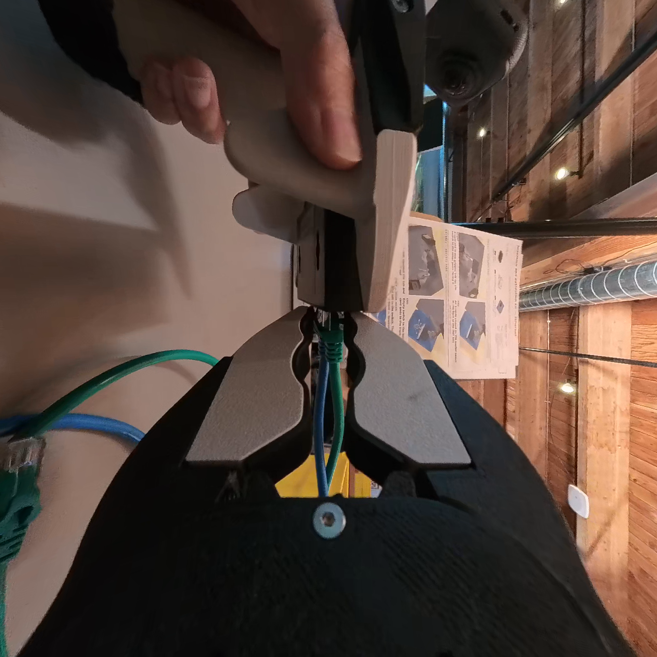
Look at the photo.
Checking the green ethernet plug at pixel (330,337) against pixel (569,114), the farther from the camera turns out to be pixel (569,114).
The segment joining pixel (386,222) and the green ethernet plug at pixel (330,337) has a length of 5.8 centimetres.
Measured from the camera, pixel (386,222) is 8.7 centimetres away.
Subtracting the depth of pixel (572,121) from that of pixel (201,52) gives -287.8 centimetres.
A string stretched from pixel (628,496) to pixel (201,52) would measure 439.7 centimetres.
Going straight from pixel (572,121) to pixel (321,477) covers 451.8 centimetres.
